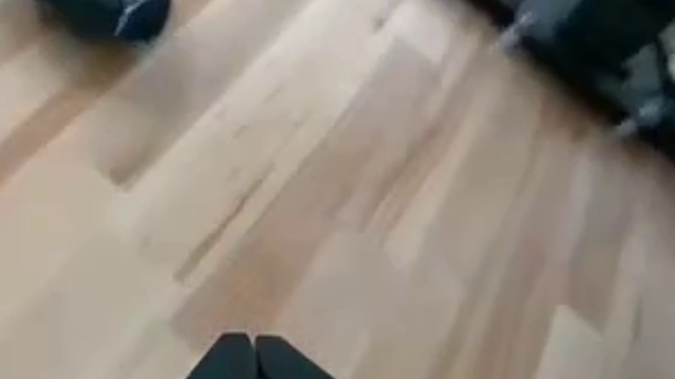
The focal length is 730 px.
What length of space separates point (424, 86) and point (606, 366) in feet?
0.66

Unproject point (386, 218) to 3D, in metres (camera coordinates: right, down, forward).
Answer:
(0.025, 0.016, 0.410)

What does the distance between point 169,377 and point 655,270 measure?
0.35m

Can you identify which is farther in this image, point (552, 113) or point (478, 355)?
point (552, 113)

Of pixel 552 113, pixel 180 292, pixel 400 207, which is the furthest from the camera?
pixel 552 113

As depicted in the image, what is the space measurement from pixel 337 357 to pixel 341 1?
26.0 cm

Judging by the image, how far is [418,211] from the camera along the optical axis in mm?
427

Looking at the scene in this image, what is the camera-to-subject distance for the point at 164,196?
34.1cm

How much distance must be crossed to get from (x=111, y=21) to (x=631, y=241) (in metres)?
0.36

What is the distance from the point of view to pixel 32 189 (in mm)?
305

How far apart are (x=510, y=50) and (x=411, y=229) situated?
217 millimetres

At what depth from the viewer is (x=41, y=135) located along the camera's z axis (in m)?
0.32

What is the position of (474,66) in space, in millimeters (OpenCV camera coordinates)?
(91, -84, 539)

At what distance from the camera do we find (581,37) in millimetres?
569

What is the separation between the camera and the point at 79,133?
0.34 meters

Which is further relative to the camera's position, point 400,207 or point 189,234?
point 400,207

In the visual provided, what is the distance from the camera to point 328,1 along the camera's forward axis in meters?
0.49

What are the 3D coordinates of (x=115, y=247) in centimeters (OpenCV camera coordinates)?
(-9.8, 2.5, 31.1)

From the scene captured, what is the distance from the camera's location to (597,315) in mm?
455

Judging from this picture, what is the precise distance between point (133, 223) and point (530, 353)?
225 mm

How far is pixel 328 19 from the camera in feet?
1.59

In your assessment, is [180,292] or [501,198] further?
[501,198]

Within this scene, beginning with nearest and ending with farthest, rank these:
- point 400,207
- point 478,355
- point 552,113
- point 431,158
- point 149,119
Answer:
point 149,119, point 478,355, point 400,207, point 431,158, point 552,113
